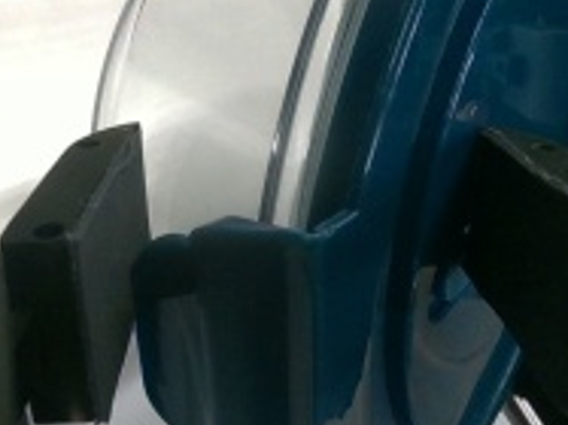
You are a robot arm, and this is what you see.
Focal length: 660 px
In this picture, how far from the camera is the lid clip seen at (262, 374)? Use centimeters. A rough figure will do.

9

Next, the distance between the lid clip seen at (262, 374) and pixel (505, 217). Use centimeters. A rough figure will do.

4

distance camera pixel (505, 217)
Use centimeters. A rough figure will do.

10

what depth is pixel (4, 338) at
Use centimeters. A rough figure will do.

7

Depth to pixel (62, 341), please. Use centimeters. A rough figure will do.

8

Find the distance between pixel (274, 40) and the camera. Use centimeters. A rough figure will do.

11

